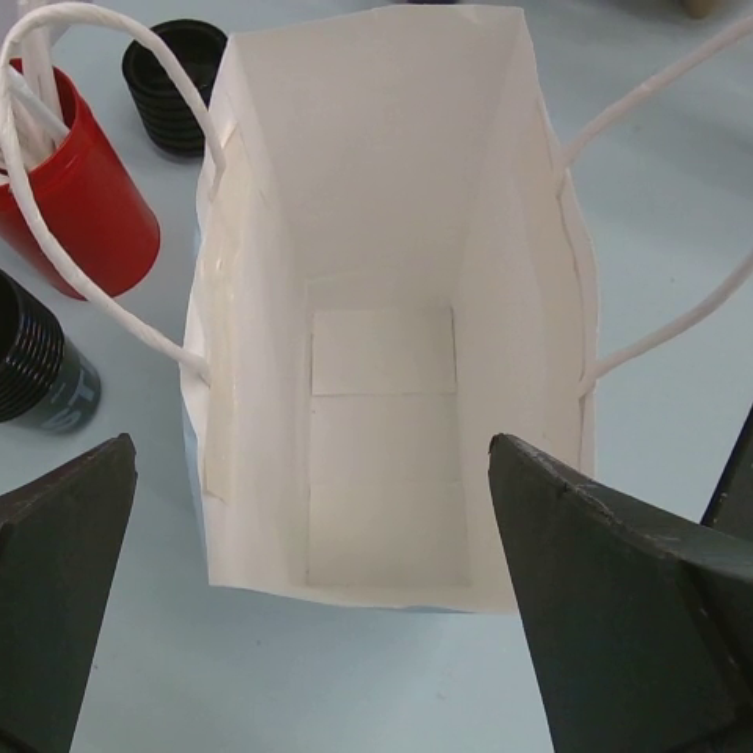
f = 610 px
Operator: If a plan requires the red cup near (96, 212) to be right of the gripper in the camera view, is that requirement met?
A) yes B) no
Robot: B
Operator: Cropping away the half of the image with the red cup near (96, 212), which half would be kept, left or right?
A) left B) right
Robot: B
